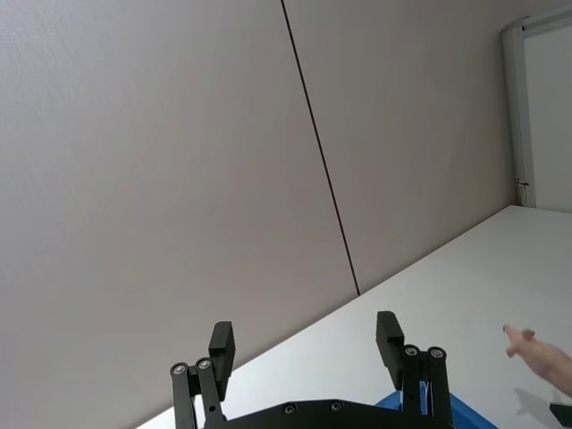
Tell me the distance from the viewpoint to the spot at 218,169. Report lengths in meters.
0.476 m.
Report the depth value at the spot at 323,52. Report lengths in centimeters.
51.8 cm.
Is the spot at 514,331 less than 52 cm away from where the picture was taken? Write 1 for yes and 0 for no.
1
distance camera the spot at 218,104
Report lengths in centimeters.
46.3 cm.
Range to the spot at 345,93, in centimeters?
54.4 cm.
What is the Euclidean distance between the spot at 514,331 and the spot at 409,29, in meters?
0.482 m.
